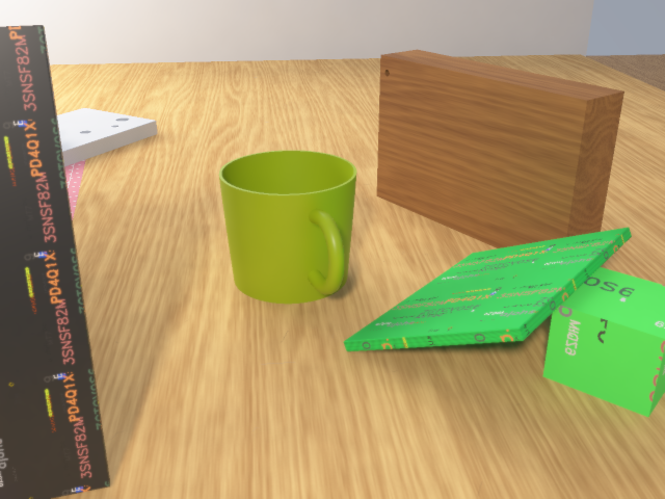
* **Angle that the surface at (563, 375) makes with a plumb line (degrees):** 0
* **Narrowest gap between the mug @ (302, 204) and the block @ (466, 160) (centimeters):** 11.1
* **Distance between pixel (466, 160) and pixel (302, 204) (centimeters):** 17.9
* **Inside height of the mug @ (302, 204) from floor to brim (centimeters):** 7.5
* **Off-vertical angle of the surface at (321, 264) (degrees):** 3
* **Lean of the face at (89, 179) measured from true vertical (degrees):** 90
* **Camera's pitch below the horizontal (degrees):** 25
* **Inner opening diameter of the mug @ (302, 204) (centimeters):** 9.2
